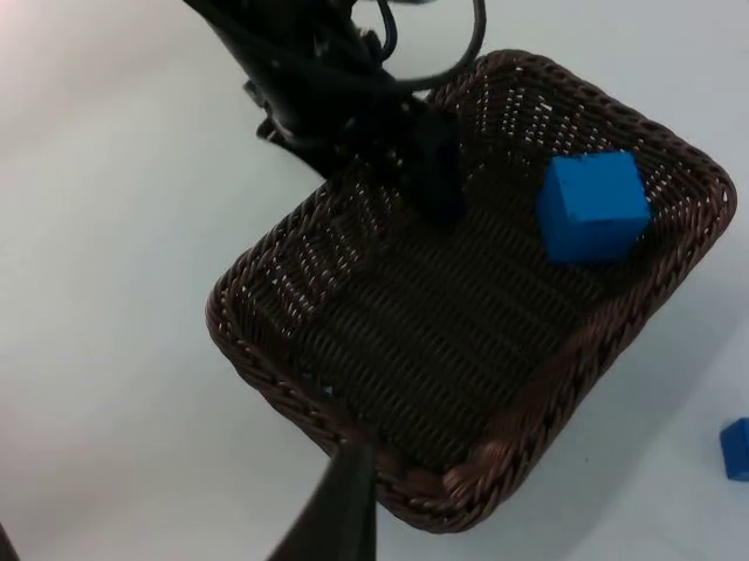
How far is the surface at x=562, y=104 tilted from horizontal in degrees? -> 71
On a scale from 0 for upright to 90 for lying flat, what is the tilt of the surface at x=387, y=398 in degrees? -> 88
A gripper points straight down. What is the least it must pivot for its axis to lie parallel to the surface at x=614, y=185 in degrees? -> 88
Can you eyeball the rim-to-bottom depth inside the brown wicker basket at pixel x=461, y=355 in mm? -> 58
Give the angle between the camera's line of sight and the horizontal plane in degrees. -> 59
